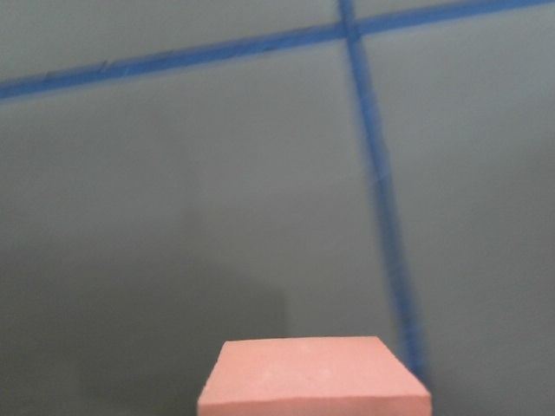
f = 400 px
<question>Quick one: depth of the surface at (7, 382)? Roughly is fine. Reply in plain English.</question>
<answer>The distance from the camera to the surface at (7, 382) is 20 centimetres.</answer>
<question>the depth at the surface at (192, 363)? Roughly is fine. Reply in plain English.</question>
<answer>The image puts the surface at (192, 363) at a depth of 21 centimetres.</answer>
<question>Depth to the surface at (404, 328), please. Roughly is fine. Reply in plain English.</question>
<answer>The surface at (404, 328) has a depth from the camera of 21 centimetres.</answer>
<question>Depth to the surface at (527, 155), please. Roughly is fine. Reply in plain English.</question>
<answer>The surface at (527, 155) sits 23 centimetres from the camera.</answer>
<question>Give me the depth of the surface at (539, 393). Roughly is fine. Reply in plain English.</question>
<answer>The camera is separated from the surface at (539, 393) by 21 centimetres.</answer>
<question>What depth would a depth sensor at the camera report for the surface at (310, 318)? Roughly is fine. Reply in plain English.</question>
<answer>The camera is separated from the surface at (310, 318) by 21 centimetres.</answer>
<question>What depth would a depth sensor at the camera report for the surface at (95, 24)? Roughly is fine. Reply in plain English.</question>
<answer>By my estimate, the surface at (95, 24) is 22 centimetres from the camera.</answer>
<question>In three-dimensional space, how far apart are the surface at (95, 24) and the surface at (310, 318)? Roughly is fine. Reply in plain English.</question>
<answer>The straight-line distance between the surface at (95, 24) and the surface at (310, 318) is 20 centimetres.</answer>
